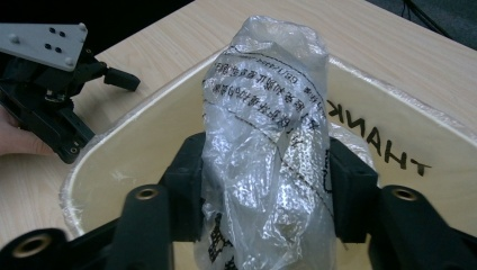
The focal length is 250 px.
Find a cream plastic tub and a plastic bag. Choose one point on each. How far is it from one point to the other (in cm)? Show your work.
Cream plastic tub: pixel (423, 146), depth ≈ 13.4 cm
Plastic bag: pixel (269, 231), depth ≈ 7.0 cm
Offset in the image plane ≈ 9.6 cm
Depth offset = 13.4 − 7.0 = 6.4 cm
Total distance = √(offset in the image plane² + depth offset²) = √(9.6² + 6.4²) = 11.5 cm
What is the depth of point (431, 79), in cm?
31.5
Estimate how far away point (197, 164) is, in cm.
7.8
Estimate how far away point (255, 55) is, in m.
0.09
